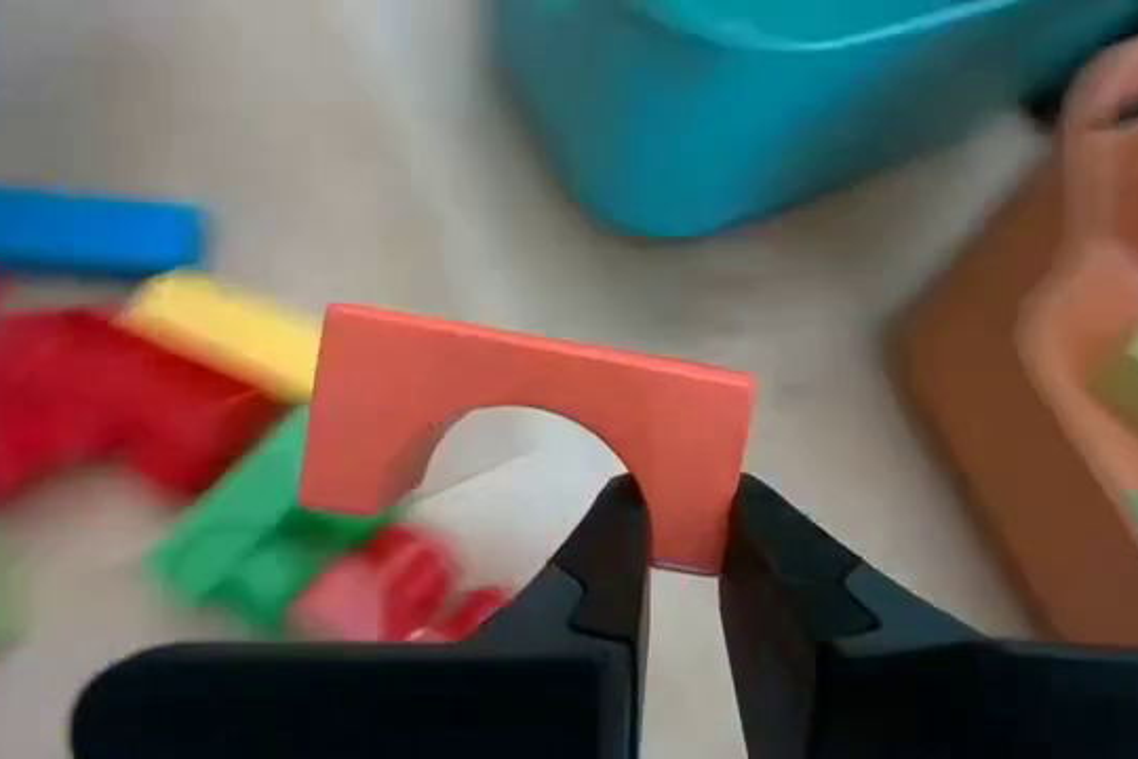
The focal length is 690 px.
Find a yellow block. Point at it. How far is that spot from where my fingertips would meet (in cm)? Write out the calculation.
Where the fingertips would meet: pixel (682, 499), depth: about 10.9 cm
Yellow block: pixel (213, 323), depth: about 21.7 cm
Forward = object depth - fingertip depth = 21.7 - 10.9 = 10.8 cm
Right of the fingertips: about -13.9 cm
Down from the fingertips: about -3.7 cm
Total distance = sqrt(forward^2 + right^2 + down^2) = sqrt(10.8^2 + (-13.9)^2 + (-3.7)^2) = 18.0 cm
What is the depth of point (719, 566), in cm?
9.8
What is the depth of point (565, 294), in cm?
26.2
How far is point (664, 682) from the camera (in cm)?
22.1
